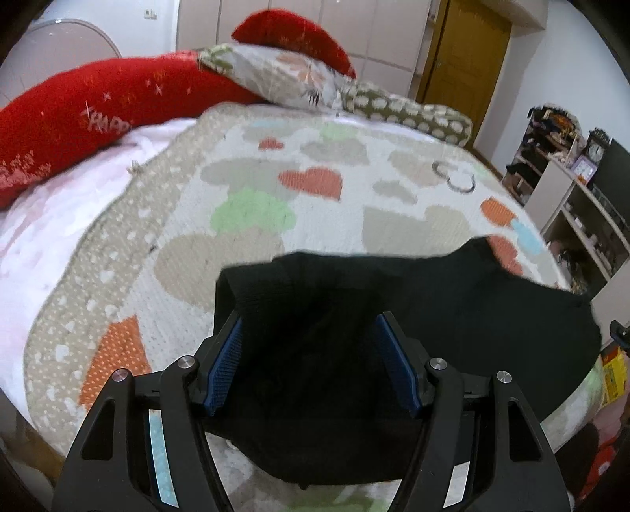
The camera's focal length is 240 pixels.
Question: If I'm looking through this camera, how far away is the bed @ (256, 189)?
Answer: Roughly 29.9 centimeters

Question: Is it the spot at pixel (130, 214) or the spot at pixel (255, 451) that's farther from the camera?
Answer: The spot at pixel (130, 214)

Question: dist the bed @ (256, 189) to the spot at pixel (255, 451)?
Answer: Roughly 28.1 centimeters

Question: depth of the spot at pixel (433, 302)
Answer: Roughly 17.6 centimeters

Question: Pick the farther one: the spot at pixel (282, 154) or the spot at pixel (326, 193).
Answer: The spot at pixel (282, 154)

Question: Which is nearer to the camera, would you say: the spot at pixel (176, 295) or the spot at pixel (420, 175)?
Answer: The spot at pixel (176, 295)

